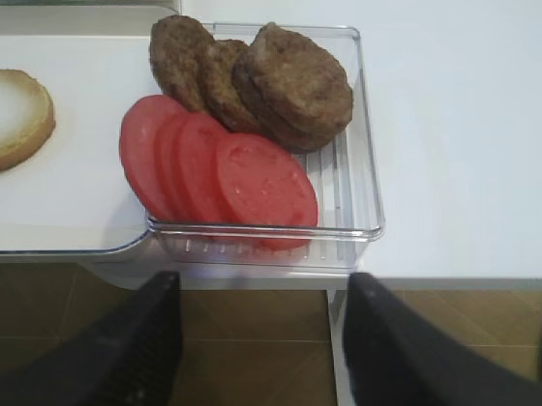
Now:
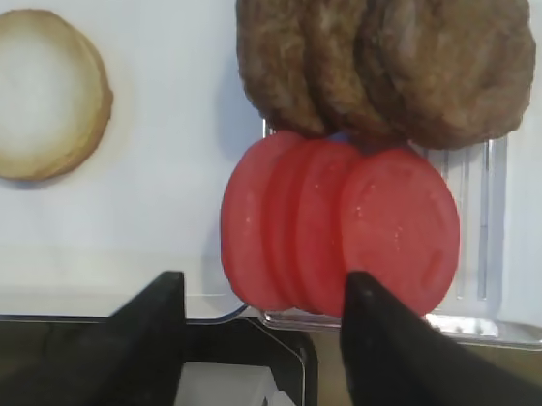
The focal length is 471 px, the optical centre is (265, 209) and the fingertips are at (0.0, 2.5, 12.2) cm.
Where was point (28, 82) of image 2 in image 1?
out of view
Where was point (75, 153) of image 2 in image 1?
[15, 146]
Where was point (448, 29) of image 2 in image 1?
[290, 63]
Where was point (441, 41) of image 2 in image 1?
[285, 66]
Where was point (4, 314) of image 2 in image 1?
out of view
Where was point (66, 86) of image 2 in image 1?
[20, 108]
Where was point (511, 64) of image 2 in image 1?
[335, 93]
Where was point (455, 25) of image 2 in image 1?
[295, 64]
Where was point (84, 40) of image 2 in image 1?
[43, 87]
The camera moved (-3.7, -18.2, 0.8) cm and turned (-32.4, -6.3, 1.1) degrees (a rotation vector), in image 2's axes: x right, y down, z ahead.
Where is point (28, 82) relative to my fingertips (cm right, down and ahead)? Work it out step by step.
Match in image 1: out of view, so can't triangulate
Depth by eye ≈ 26.5 cm
Right of the camera = (x - centre x) * depth / focal length = (28 - 265) * 26.5 / 471 = -13.3 cm
Down from the camera = (y - centre y) * depth / focal length = (82 - 209) * 26.5 / 471 = -7.1 cm
From the fingertips = (right, down, depth) - fingertips = (-13.3, -7.1, 26.5) - (0.0, 2.5, 12.2) = (-13.3, -9.6, 14.3) cm
Between the fingers? no
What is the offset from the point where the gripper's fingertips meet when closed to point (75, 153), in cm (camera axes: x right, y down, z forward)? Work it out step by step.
Match in image 1: (15, 146)
Lens distortion: small
With the camera's turn undone = (15, 146) rotated by (32.4, 6.3, -1.1) degrees = (17, -165)
Parallax in y = -165 - 153 = -318 px
Pixels from centre = -165 - 209 = -374 px
Depth = (focal length * move down - pixels from centre * move ahead) / parallax = (471 * (-18.2) - (-374) * 0.8) / (-318) = (-8572.2 - (-299.2)) / (-318) = -8273 / (-318) = 26.0 cm
Right of the camera = (x - centre x) * depth / focal length = (75 - 265) * 26.0 / 471 = -10.5 cm
Down from the camera = (y - centre y) * depth / focal length = (153 - 209) * 26.0 / 471 = -3.1 cm
From the fingertips = (right, down, depth) - fingertips = (-10.5, -3.1, 26.0) - (0.0, 2.5, 12.2) = (-10.5, -5.6, 13.8) cm
Between the fingers? no
